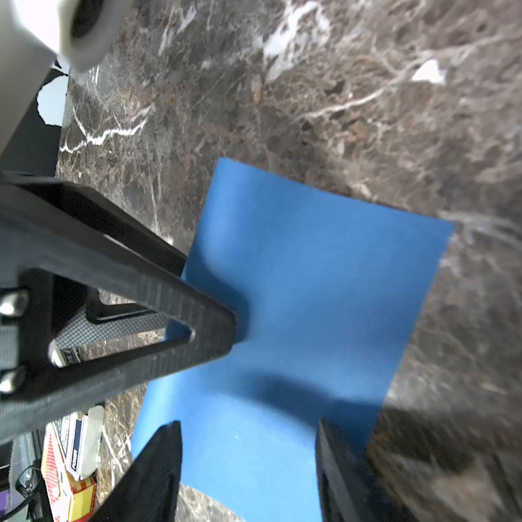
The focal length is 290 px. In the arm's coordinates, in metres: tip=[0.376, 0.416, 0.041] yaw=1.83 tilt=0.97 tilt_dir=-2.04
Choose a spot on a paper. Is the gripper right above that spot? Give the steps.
Paper: at (319, 270)
Spot straight below the gripper: (274, 424)
Offset right in the image ≈ 0.020 m
Offset up in the image ≈ 0.049 m
Image right, in the arm's axes = (cos(yaw), sin(yaw)) = (cos(1.83), sin(1.83)) = (-0.256, 0.967)
Image up, in the arm's axes = (-sin(yaw), cos(yaw)) = (-0.967, -0.256)
Move = offset right × image right + offset up × image up = 0.020 × (-0.256, 0.967) + 0.049 × (-0.967, -0.256) = (-0.053, 0.007) m
Goal = tip + move = (0.376, 0.416) + (-0.053, 0.007) = (0.323, 0.423) m
Length of the move = √((-0.053)² + 0.007²) = 0.053 m
Lined up (within 0.02 m)? 0.053 ≥ 0.02, so no
